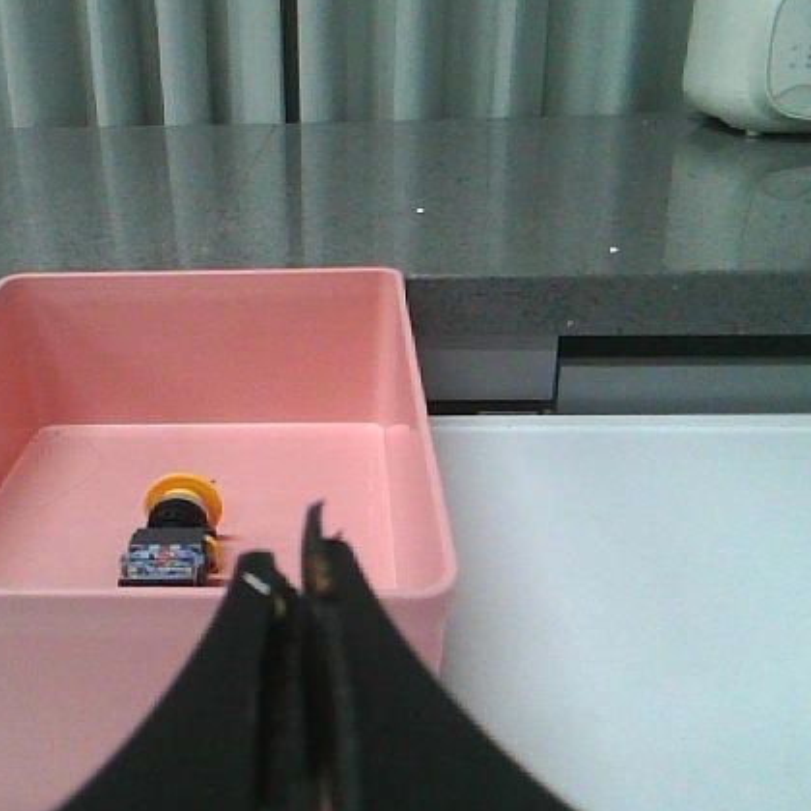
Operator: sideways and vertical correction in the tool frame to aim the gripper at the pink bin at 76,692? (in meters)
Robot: You'd move 0.067 m to the left and 0.130 m down.
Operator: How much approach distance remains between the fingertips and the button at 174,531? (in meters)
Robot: Around 0.274 m to go.
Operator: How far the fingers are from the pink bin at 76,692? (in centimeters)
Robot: Something like 20.4 cm.
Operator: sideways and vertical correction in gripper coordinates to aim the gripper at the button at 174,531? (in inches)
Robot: The in-plane displacement from the gripper axis to the button at 174,531 amounts to 2.1 in to the left and 5.9 in down.
